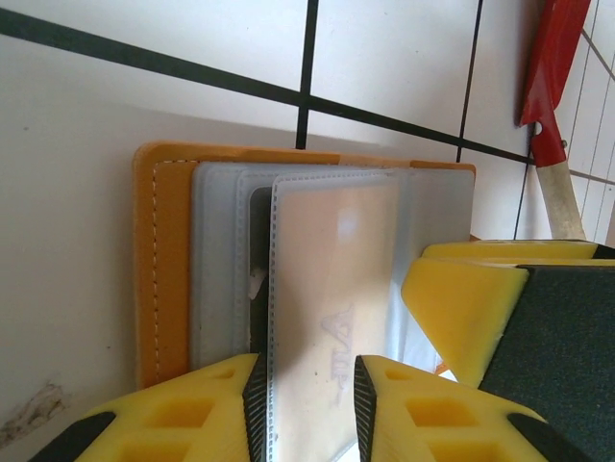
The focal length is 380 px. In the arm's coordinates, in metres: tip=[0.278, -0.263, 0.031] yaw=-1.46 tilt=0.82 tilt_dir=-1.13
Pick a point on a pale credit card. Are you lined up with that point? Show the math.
Pale credit card: at (332, 279)
Where the gripper would land if lowered straight down: (295, 362)
Offset right in the image ~ 0.014 m
Offset up in the image ~ 0.020 m
Image right, in the arm's axes = (cos(yaw), sin(yaw)) = (cos(-1.46), sin(-1.46)) = (0.111, -0.994)
Image up, in the arm's axes = (-sin(yaw), cos(yaw)) = (0.994, 0.111)
Move = offset right * image right + offset up * image up = 0.014 * (0.111, -0.994) + 0.020 * (0.994, 0.111) = (0.021, -0.012) m
Goal = tip + move = (0.278, -0.263) + (0.021, -0.012) = (0.299, -0.275) m
Length of the move = sqrt(0.021**2 + (-0.012)**2) = 0.024 m
Lined up (within 0.02 m)? 0.024 >= 0.02, so no
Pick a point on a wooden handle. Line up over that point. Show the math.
Wooden handle: at (561, 204)
Where the gripper would land if lowered straight down: (295, 362)
Offset right in the image ~ 0.220 m
Offset up in the image ~ 0.019 m
Image right, in the arm's axes = (cos(yaw), sin(yaw)) = (cos(-1.46), sin(-1.46)) = (0.111, -0.994)
Image up, in the arm's axes = (-sin(yaw), cos(yaw)) = (0.994, 0.111)
Move = offset right * image right + offset up * image up = 0.220 * (0.111, -0.994) + 0.019 * (0.994, 0.111) = (0.043, -0.217) m
Goal = tip + move = (0.278, -0.263) + (0.043, -0.217) = (0.321, -0.480) m
Length of the move = sqrt(0.043**2 + (-0.217)**2) = 0.221 m
Lined up before the move (within 0.02 m)? 0.221 >= 0.02, so no
